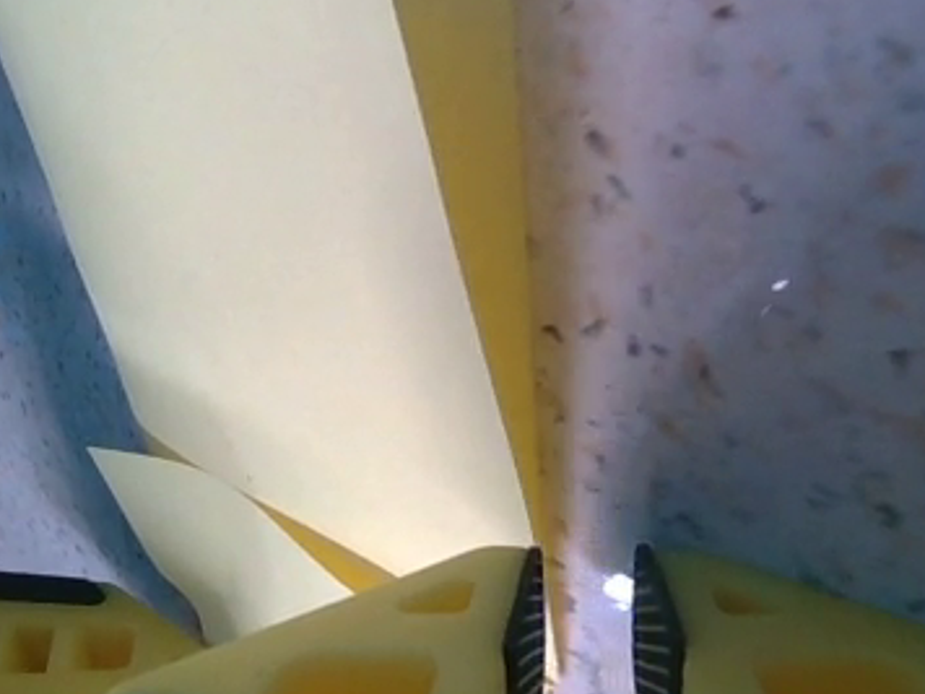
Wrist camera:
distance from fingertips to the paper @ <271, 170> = 0.05 meters
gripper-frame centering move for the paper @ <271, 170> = left by 0.03 meters, up by 0.03 meters
